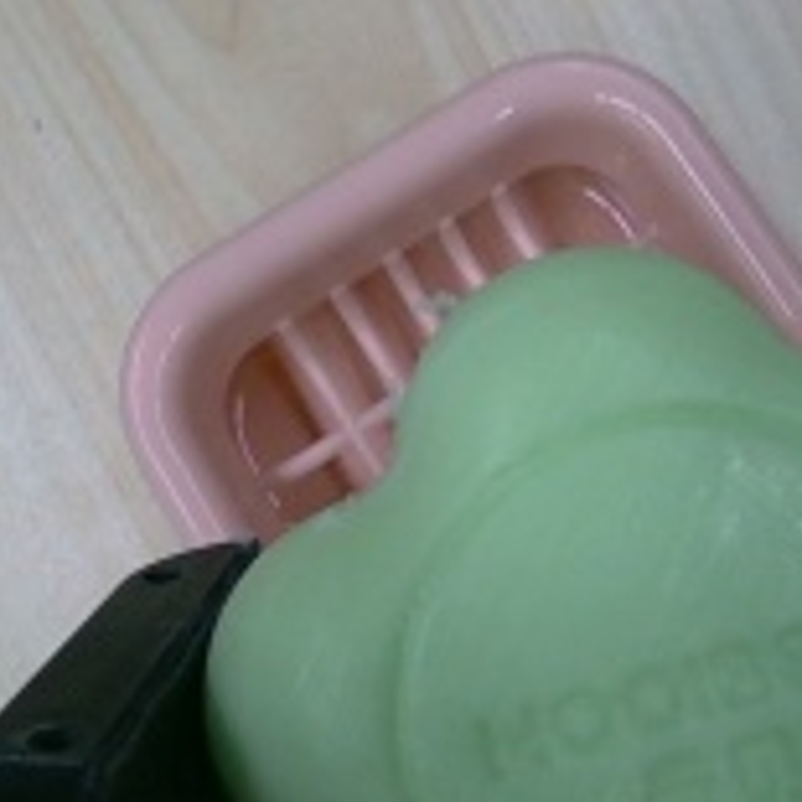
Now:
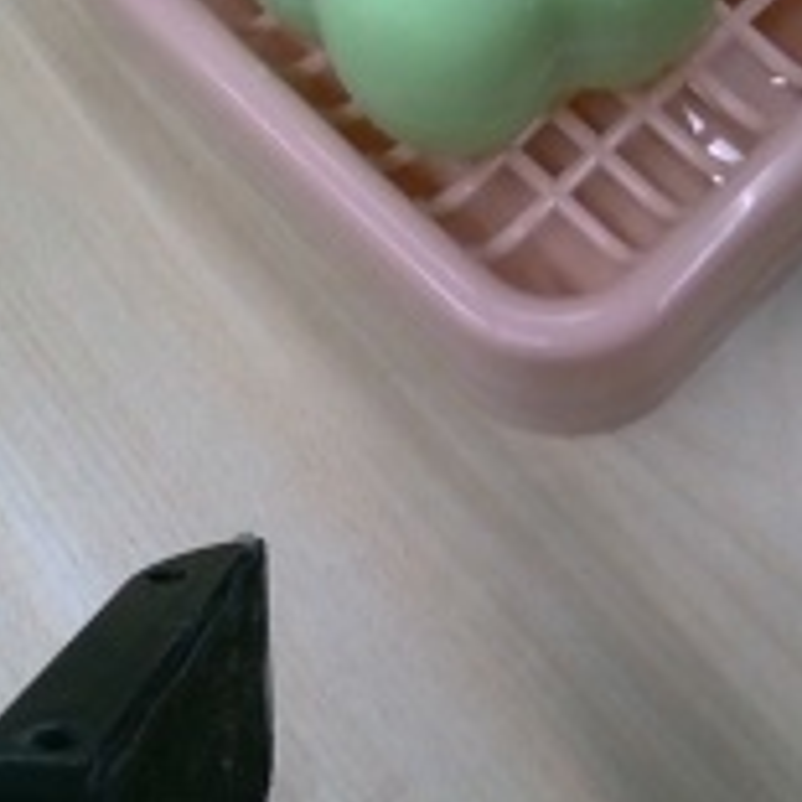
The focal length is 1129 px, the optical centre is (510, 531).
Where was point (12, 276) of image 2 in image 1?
hidden
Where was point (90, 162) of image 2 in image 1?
hidden
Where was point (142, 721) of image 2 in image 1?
on the gripper
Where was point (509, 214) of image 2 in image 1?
out of view
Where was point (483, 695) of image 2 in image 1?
out of view
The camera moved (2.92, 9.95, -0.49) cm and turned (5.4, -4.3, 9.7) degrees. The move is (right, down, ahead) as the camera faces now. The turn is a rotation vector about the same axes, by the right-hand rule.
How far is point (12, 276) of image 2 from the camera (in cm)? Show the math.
In image 1: hidden, so can't triangulate
Estimated depth: about 17.8 cm
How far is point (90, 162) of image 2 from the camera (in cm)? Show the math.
In image 1: hidden, so can't triangulate
Estimated depth: about 18.0 cm
